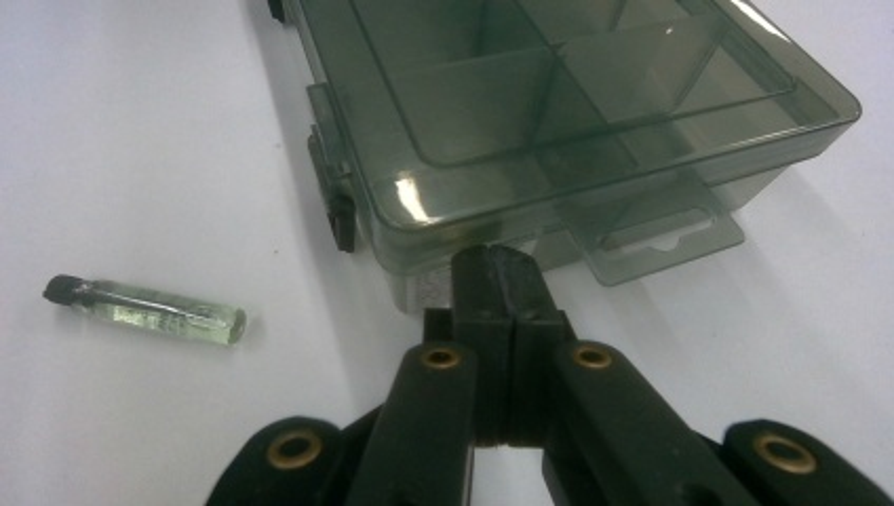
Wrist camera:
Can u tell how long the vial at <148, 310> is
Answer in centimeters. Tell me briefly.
Probably 5.2 cm.
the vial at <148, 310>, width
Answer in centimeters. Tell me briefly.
Approximately 1.1 cm.
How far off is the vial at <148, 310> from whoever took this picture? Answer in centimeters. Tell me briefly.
It's 12.6 cm away.
